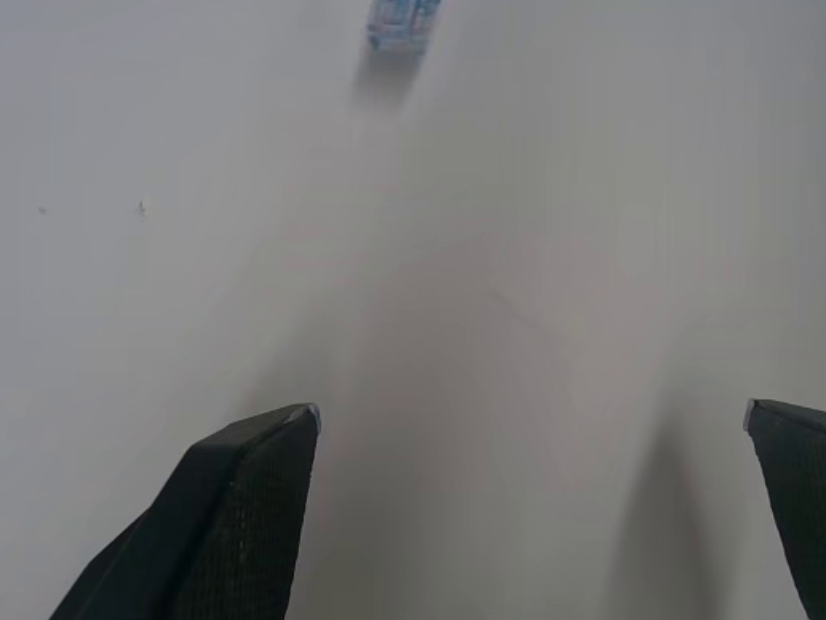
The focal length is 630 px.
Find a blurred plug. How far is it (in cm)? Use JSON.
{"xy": [405, 13], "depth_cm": 14.9}
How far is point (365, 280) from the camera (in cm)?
13.0
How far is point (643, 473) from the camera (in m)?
0.12
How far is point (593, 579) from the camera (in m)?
0.12
